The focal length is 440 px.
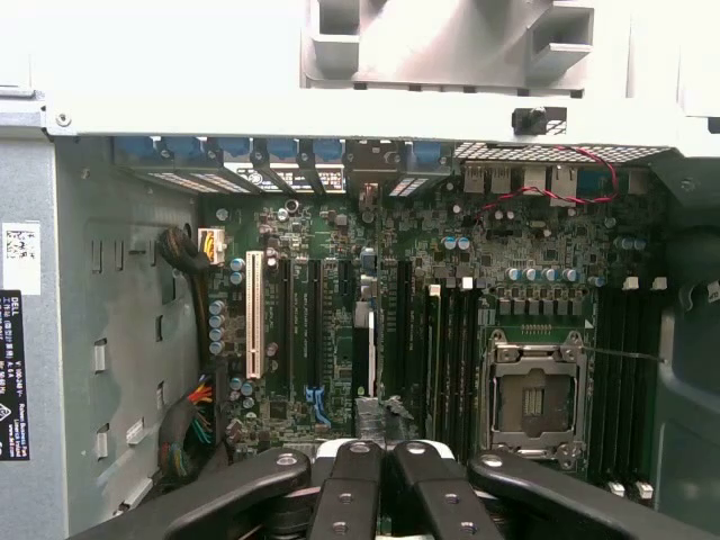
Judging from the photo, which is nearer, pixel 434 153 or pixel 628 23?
pixel 434 153

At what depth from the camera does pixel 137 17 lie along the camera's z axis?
0.312 meters

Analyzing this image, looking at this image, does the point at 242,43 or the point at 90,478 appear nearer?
the point at 90,478

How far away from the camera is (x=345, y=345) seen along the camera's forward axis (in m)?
0.312

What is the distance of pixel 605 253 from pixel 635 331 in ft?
0.197

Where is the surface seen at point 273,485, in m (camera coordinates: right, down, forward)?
(-0.018, 0.044, 0.093)

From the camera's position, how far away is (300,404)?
1.030 ft

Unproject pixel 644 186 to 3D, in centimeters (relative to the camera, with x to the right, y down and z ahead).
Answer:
(18.7, -5.8, 28.7)

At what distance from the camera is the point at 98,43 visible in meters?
0.312

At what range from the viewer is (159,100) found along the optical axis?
15.1 cm

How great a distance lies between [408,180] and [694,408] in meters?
0.248

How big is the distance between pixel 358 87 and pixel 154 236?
0.177 m

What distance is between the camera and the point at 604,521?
8.0 centimetres

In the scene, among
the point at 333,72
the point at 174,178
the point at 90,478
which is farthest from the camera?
the point at 333,72

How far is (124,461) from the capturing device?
0.689 ft

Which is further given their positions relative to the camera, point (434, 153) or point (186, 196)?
point (186, 196)

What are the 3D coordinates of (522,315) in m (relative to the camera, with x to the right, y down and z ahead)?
(0.116, 0.029, 0.313)

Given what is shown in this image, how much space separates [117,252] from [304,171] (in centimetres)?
9.4

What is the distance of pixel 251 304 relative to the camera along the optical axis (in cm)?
29.8

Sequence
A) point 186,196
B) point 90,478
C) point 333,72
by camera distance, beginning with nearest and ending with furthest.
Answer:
point 90,478 → point 186,196 → point 333,72

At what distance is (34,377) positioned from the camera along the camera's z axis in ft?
0.534

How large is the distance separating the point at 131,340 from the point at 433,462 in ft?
0.565

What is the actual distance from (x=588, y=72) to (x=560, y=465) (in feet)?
0.943
